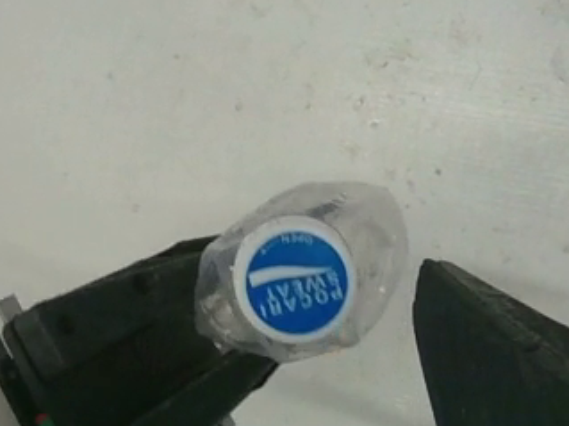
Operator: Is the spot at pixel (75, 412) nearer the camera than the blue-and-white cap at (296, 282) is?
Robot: No
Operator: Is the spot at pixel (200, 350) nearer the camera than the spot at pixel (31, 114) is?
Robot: Yes
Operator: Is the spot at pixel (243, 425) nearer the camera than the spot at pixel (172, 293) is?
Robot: No
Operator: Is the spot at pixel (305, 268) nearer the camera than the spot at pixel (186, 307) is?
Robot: Yes
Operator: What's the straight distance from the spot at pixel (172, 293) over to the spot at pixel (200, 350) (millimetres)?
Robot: About 40 millimetres
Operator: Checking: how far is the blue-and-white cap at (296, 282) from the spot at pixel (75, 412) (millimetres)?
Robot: About 102 millimetres
